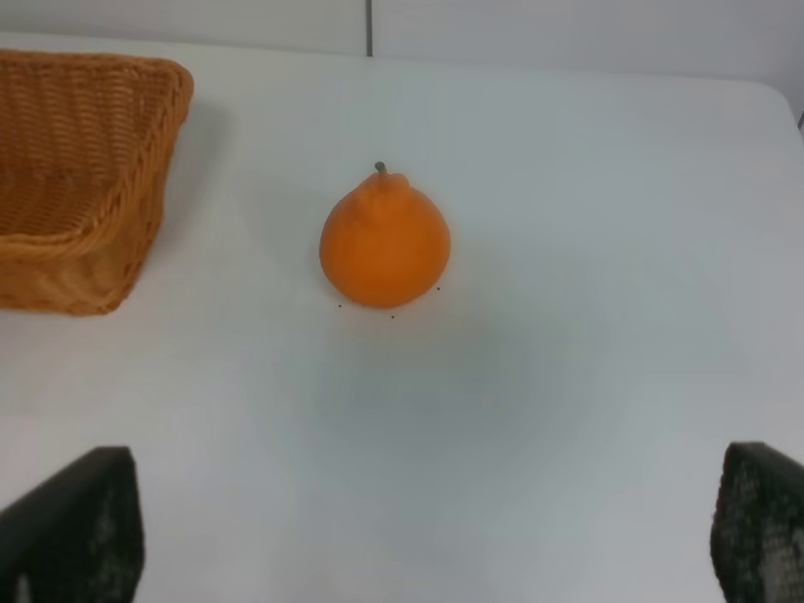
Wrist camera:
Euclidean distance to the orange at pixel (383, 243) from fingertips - 30.3 centimeters
